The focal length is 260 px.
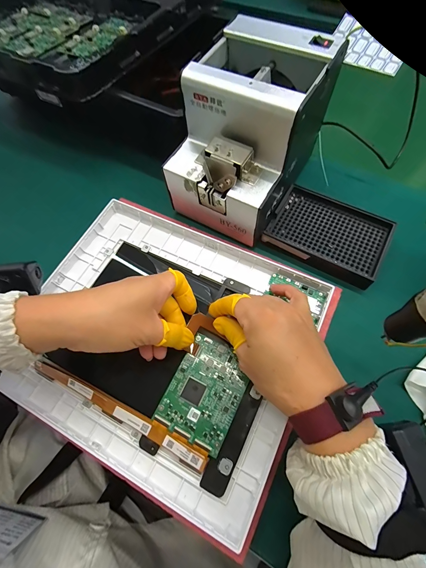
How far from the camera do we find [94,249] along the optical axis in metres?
0.36

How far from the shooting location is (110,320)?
202 millimetres

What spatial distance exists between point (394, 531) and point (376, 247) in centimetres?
26.7

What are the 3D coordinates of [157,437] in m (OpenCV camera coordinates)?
(-0.052, 0.146, 0.246)

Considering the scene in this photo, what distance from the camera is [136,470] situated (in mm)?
241

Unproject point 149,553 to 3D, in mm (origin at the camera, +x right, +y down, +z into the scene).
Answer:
(-81, 346, 331)

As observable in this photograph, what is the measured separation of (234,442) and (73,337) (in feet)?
0.56

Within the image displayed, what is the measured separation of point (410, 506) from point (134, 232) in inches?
14.22

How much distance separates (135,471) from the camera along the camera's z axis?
0.788 feet

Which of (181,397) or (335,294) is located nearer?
(181,397)

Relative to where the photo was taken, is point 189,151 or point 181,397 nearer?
point 181,397

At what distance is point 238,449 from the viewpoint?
0.789 feet

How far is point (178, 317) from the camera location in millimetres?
282

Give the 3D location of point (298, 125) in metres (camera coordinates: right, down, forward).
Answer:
(0.078, -0.145, 0.242)

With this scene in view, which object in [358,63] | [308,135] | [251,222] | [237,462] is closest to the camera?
[237,462]

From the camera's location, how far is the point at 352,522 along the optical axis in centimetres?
14.6

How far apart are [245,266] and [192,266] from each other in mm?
65

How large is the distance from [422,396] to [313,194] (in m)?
0.26

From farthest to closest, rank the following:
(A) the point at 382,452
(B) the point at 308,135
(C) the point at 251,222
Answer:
1. (B) the point at 308,135
2. (C) the point at 251,222
3. (A) the point at 382,452

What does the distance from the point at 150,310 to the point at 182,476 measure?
156mm

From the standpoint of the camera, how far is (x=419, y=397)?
0.845 feet

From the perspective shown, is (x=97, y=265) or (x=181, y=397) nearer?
(x=181, y=397)

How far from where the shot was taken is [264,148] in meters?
0.27
